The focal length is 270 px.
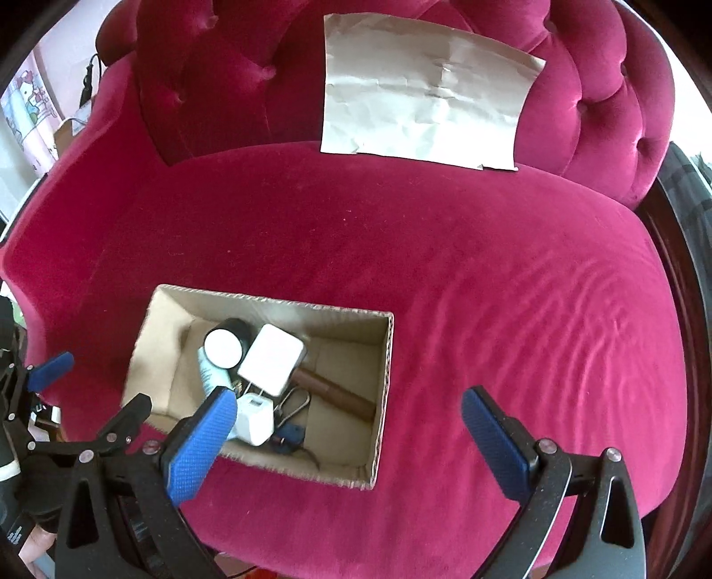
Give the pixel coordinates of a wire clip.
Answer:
(294, 403)

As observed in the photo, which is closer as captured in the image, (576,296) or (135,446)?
(135,446)

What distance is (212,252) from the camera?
0.969 feet

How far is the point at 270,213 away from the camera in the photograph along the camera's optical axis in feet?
1.029

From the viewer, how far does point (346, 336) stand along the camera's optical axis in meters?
0.227

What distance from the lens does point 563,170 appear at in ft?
1.113

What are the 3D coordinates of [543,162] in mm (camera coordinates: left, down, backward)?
(-336, -254, -340)

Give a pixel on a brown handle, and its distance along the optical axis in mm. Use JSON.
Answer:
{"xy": [334, 394], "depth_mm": 210}

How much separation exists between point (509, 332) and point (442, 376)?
85mm

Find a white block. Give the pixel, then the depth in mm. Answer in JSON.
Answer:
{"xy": [272, 359], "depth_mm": 215}

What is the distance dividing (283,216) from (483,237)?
238 mm

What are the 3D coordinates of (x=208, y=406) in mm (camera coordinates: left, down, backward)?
(53, 37, -87)

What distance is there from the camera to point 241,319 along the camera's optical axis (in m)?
0.231

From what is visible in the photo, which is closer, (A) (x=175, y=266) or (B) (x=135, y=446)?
(B) (x=135, y=446)

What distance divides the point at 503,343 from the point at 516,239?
0.136 meters

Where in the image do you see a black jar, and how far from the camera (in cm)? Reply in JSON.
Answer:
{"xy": [225, 345], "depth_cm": 20.6}

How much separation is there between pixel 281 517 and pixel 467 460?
17.3 cm

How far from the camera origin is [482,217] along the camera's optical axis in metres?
0.295

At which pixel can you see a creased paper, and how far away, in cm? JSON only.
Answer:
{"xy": [423, 85], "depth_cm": 28.4}

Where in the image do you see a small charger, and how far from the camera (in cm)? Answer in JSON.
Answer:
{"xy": [254, 417], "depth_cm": 18.5}

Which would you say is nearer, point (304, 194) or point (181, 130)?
point (304, 194)

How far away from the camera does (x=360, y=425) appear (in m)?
0.213

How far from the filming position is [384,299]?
10.27 inches
